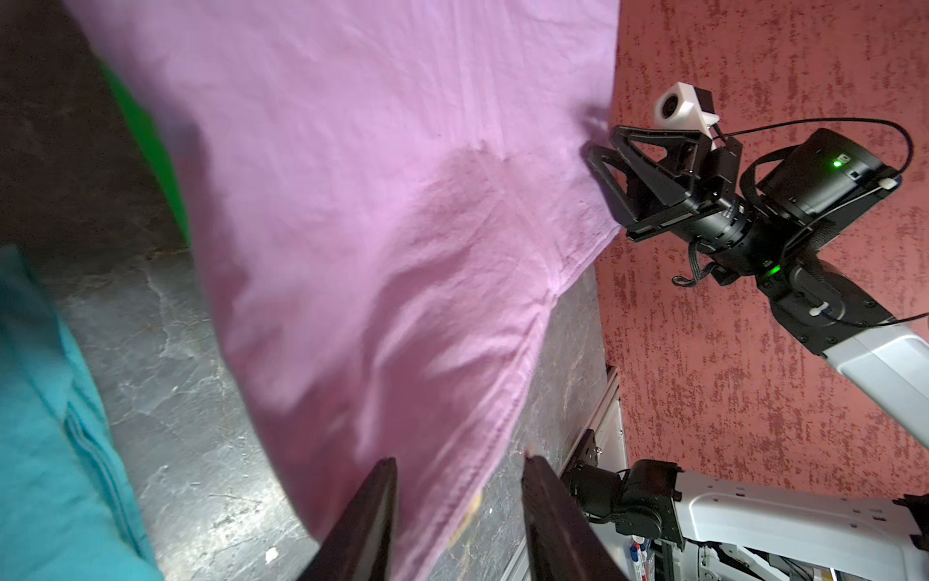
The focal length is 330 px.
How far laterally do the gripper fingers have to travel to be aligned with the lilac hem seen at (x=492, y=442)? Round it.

right by 1 cm

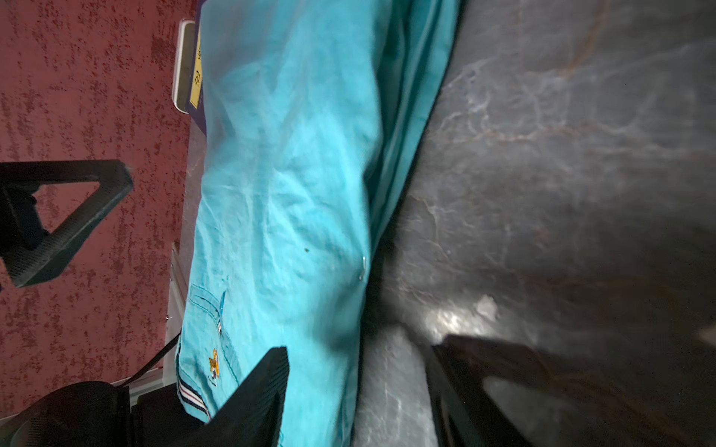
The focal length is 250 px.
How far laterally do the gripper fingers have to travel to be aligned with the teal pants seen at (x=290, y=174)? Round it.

left by 3 cm

